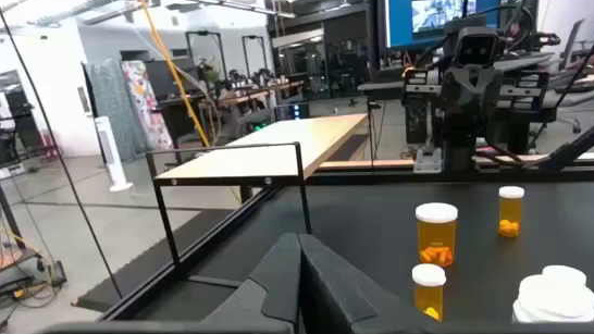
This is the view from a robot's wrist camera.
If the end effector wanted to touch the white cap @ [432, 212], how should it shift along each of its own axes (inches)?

Shift 7.5 inches right, 4.3 inches down and 11.3 inches forward.

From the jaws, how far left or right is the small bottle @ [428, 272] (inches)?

My estimate is 5.4 inches right.

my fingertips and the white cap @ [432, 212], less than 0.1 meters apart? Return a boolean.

False

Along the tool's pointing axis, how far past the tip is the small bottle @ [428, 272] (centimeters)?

Looks like 17.6 centimeters.

